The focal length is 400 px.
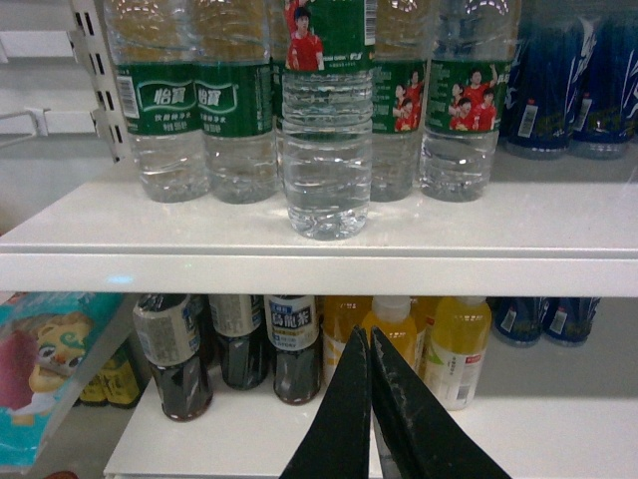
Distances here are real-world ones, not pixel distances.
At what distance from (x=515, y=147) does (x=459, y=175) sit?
18.6cm

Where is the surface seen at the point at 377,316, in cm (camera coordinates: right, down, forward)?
(5.6, 7.6, 43.4)

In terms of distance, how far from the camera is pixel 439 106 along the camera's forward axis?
332 mm

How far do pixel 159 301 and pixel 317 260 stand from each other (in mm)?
229

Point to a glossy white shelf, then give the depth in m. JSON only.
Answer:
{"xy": [319, 244], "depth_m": 0.298}

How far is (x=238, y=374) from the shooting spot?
20.99 inches

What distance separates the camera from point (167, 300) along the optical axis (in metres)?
0.433

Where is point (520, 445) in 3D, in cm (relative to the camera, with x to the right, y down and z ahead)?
(23.7, 24.2, 48.1)

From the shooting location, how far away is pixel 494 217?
33.8cm

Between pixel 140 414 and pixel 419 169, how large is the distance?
465mm

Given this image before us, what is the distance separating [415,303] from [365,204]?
204mm

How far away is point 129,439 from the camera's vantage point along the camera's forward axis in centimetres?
48.6

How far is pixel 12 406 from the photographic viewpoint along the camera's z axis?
41.7 centimetres

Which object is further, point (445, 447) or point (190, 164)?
point (190, 164)

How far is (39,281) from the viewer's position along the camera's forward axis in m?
0.300

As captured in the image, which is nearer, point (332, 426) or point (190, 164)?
point (332, 426)

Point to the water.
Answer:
(326, 150)

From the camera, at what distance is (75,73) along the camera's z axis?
55.8 cm

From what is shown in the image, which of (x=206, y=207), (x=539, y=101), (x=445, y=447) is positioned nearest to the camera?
(x=445, y=447)
